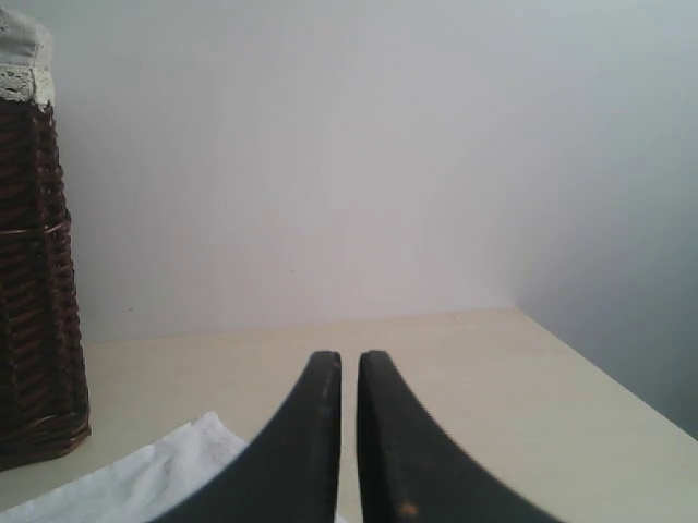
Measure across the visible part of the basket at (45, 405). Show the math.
True size ≈ 30.1 cm
Edges: (45, 107), (45, 459)
Size in pixels = 459 - 107 = 352 px
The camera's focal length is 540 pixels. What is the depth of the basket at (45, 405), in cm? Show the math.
Depth = focal length * true size / size in pixels = 540 * 30.1 / 352 = 46.2 cm
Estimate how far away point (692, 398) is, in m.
0.938
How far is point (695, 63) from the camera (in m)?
0.736
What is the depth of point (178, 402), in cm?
56.3
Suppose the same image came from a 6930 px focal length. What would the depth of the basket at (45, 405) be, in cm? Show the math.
Depth = focal length * true size / size in pixels = 6930 * 30.1 / 352 = 592.6 cm
